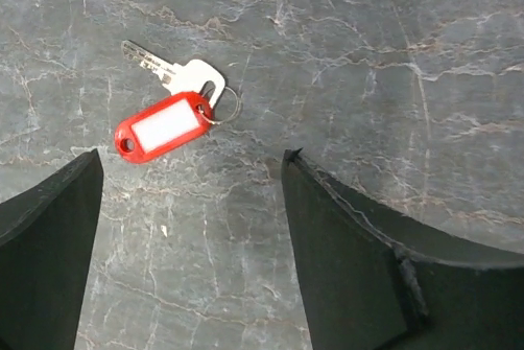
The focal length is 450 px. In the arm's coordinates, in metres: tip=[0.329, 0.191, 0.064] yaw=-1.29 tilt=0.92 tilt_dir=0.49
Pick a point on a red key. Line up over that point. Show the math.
Red key: at (169, 124)
Spot straight below the gripper: (224, 148)
Gap right in the picture ≈ -0.023 m
Gap up in the picture ≈ 0.010 m
Picture right, in the arm's axes = (cos(yaw), sin(yaw)) = (cos(-1.29), sin(-1.29)) = (0.277, -0.961)
Picture up, in the arm's axes = (-sin(yaw), cos(yaw)) = (0.961, 0.277)
Move = gap right · picture right + gap up · picture up = -0.023 · (0.277, -0.961) + 0.010 · (0.961, 0.277) = (0.003, 0.025) m
Goal = tip + move = (0.329, 0.191) + (0.003, 0.025) = (0.332, 0.216) m
Length of the move = √(0.003² + 0.025²) = 0.025 m
Lined up before moving (within 0.02 m)? 0.025 ≥ 0.02, so no
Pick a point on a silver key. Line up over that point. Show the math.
Silver key: at (184, 77)
Spot straight below the gripper: (224, 148)
Gap right in the picture ≈ -0.018 m
Gap up in the picture ≈ 0.031 m
Picture right, in the arm's axes = (cos(yaw), sin(yaw)) = (cos(-1.29), sin(-1.29)) = (0.277, -0.961)
Picture up, in the arm's axes = (-sin(yaw), cos(yaw)) = (0.961, 0.277)
Move = gap right · picture right + gap up · picture up = -0.018 · (0.277, -0.961) + 0.031 · (0.961, 0.277) = (0.025, 0.026) m
Goal = tip + move = (0.329, 0.191) + (0.025, 0.026) = (0.354, 0.217) m
Length of the move = √(0.025² + 0.026²) = 0.036 m
Lined up before moving (within 0.02 m)? 0.036 ≥ 0.02, so no
